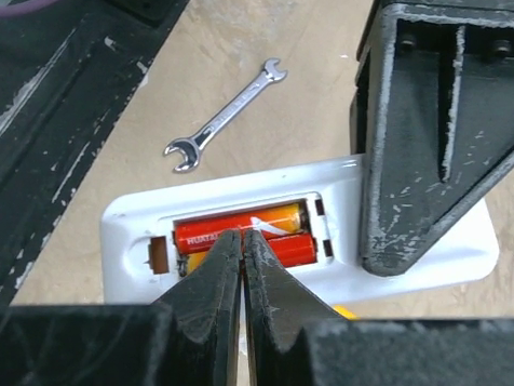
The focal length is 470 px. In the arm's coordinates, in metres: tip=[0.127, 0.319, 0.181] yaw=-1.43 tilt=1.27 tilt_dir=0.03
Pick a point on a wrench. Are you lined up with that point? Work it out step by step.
Wrench: pixel (190, 146)
Going straight down, the gripper lands at: (155, 307)
Offset right in the picture ≈ 0.016 m
Offset up in the picture ≈ 0.112 m
Picture right, in the arm's axes = (cos(yaw), sin(yaw)) = (cos(-1.43), sin(-1.43)) = (0.140, -0.990)
Picture up, in the arm's axes = (-sin(yaw), cos(yaw)) = (0.990, 0.140)
Move = offset right × picture right + offset up × picture up = 0.016 × (0.140, -0.990) + 0.112 × (0.990, 0.140) = (0.113, 0.000) m
Target = tip + move = (0.127, 0.319) + (0.113, 0.000) = (0.240, 0.319) m
Distance to move = √(0.113² + 0.000²) = 0.113 m
Lined up (within 0.02 m)? 0.113 ≥ 0.02, so no
